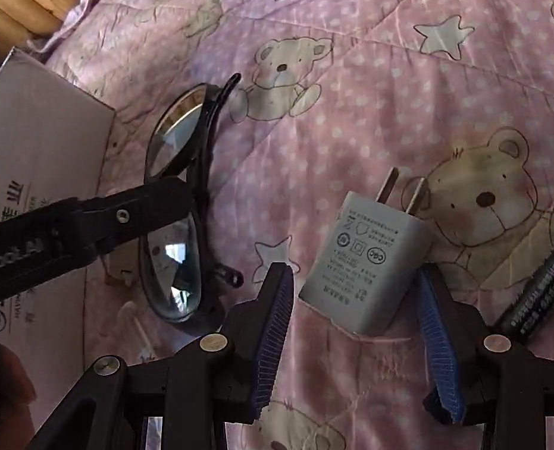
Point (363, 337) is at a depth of 12.9 centimeters.
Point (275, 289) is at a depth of 10.7 centimeters.
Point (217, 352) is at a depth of 8.1 centimeters.
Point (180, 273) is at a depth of 16.5 centimeters.
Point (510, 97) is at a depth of 11.4 centimeters.
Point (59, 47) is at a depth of 59.4 centimeters.
